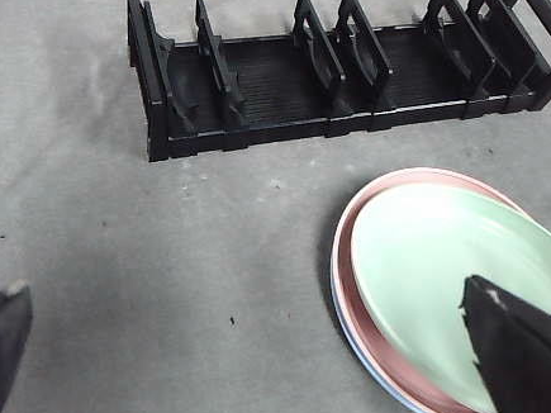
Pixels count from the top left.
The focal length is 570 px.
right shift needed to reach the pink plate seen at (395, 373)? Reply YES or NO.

YES

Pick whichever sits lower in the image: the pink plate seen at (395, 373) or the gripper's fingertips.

The pink plate seen at (395, 373) is lower in the image.

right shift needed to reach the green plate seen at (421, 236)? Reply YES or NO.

YES

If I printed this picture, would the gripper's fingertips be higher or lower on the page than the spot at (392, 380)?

In the picture, the gripper's fingertips appear higher than the spot at (392, 380).

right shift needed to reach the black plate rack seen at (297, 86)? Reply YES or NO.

YES

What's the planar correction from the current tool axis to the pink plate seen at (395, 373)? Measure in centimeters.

Go 10.0 cm right and 20.8 cm down.

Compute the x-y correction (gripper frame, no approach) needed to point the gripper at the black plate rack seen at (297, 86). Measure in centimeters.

It's 4.4 cm right and 5.7 cm down.

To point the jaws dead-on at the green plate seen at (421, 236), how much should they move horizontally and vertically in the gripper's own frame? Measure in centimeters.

You'd move 13.5 cm right and 14.7 cm down.

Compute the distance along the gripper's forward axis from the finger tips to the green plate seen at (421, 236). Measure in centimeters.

About 30.0 cm.

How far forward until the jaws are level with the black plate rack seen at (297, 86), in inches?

Still 17.0 in.

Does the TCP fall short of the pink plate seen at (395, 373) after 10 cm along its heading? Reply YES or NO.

YES

